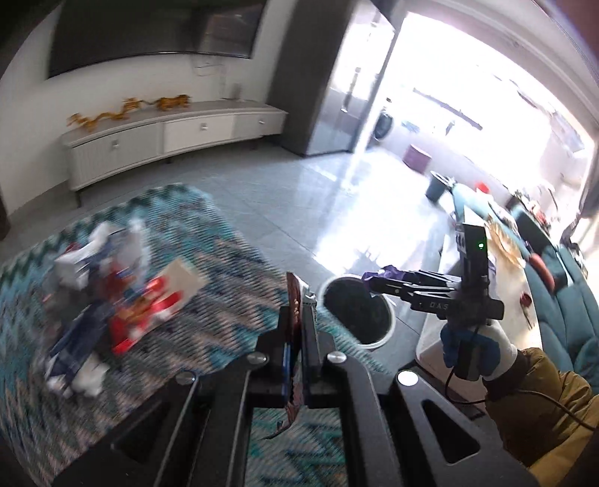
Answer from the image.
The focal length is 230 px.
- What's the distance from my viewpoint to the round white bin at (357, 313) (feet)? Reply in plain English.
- The depth is 2.4 feet.
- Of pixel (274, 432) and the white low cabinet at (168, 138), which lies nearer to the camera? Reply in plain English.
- Pixel (274, 432) is nearer the lens.
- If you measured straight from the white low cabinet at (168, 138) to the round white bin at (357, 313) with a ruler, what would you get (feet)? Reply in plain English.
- Straight line: 4.8 feet.
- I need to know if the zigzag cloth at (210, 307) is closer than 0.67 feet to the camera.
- No
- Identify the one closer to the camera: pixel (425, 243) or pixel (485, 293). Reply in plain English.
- I'd say pixel (485, 293).
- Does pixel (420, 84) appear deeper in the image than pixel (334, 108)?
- Yes
